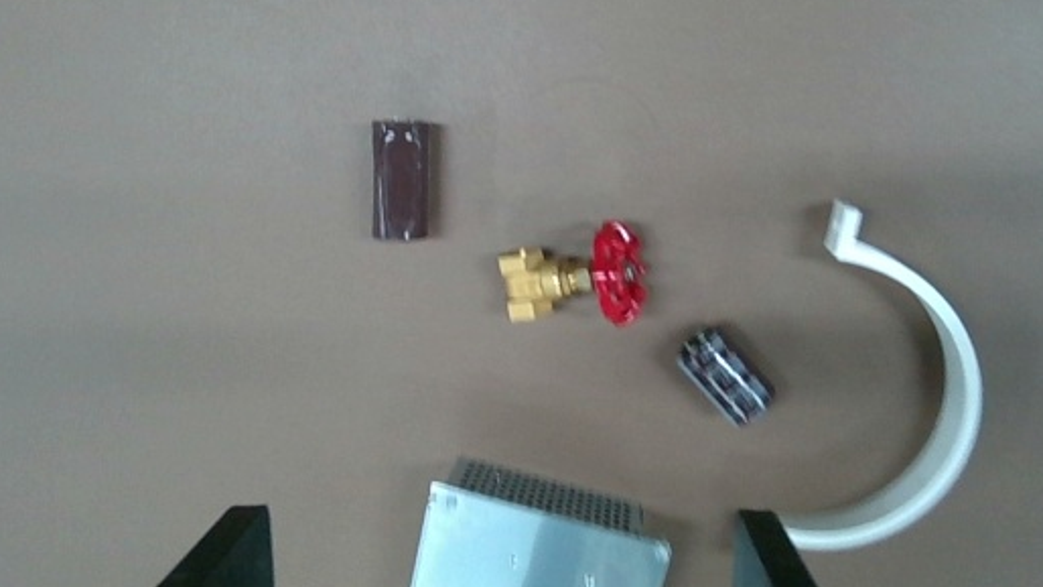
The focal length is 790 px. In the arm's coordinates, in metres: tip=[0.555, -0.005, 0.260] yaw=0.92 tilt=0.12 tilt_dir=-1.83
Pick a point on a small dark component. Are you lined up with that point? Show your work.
Small dark component: at (711, 362)
Spot straight below the gripper: (586, 303)
Error right in the picture ≈ 0.065 m
Error up in the picture ≈ -0.026 m
Picture right, in the arm's axes = (cos(yaw), sin(yaw)) = (cos(0.92), sin(0.92)) = (0.606, 0.796)
Picture up, in the arm's axes = (-sin(yaw), cos(yaw)) = (-0.796, 0.606)
Move = error right · picture right + error up · picture up = 0.065 · (0.606, 0.796) + (-0.026) · (-0.796, 0.606) = (0.060, 0.036) m
New position = tip + move = (0.555, -0.005) + (0.060, 0.036) = (0.615, 0.031) m
Length of the move = √(0.060² + 0.036²) = 0.070 m
Lined up (within 0.02 m)? 0.070 ≥ 0.02, so no
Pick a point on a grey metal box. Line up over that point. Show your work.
Grey metal box: at (538, 575)
Spot straight below the gripper: (586, 303)
Error right in the picture ≈ -0.025 m
Error up in the picture ≈ -0.141 m
Picture right, in the arm's axes = (cos(yaw), sin(yaw)) = (cos(0.92), sin(0.92)) = (0.606, 0.796)
Picture up, in the arm's axes = (-sin(yaw), cos(yaw)) = (-0.796, 0.606)
Move = error right · picture right + error up · picture up = -0.025 · (0.606, 0.796) + (-0.141) · (-0.796, 0.606) = (0.097, -0.105) m
New position = tip + move = (0.555, -0.005) + (0.097, -0.105) = (0.652, -0.110) m
Length of the move = √(0.097² + (-0.105)²) = 0.143 m
Lined up to begin with (within 0.02 m)? 0.143 ≥ 0.02, so no
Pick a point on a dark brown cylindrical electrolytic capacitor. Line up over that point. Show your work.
Dark brown cylindrical electrolytic capacitor: at (404, 143)
Spot straight below the gripper: (586, 303)
Error right in the picture ≈ -0.090 m
Error up in the picture ≈ 0.087 m
Picture right, in the arm's axes = (cos(yaw), sin(yaw)) = (cos(0.92), sin(0.92)) = (0.606, 0.796)
Picture up, in the arm's axes = (-sin(yaw), cos(yaw)) = (-0.796, 0.606)
Move = error right · picture right + error up · picture up = -0.090 · (0.606, 0.796) + 0.087 · (-0.796, 0.606) = (-0.124, -0.019) m
New position = tip + move = (0.555, -0.005) + (-0.124, -0.019) = (0.431, -0.024) m
Length of the move = √((-0.124)² + (-0.019)²) = 0.125 m
Lined up to begin with (within 0.02 m)? 0.125 ≥ 0.02, so no
